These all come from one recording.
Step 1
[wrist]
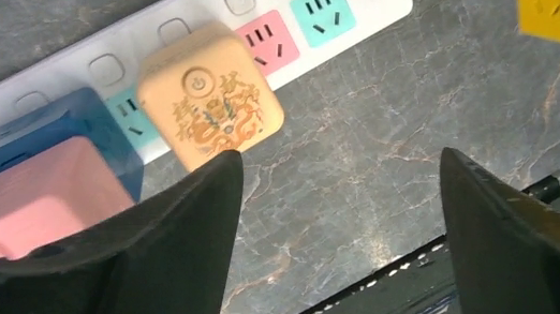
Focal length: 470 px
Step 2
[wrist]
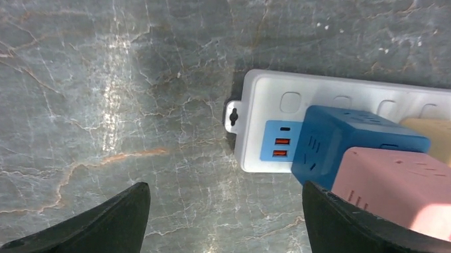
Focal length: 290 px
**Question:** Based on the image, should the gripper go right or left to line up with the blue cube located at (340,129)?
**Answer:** Right

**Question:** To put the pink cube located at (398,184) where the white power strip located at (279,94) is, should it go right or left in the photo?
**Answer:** Left

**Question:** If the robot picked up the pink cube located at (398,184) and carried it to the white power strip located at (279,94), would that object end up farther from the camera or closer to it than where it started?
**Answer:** Farther

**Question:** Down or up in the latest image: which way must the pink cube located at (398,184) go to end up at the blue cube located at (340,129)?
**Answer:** Up

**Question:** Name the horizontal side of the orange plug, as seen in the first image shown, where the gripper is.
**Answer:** Right

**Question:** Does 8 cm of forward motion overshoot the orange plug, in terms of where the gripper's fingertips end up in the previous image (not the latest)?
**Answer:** Yes

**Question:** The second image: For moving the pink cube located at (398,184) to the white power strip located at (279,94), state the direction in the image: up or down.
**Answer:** Up

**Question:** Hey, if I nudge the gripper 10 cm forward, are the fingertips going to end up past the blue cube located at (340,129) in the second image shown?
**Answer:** Yes

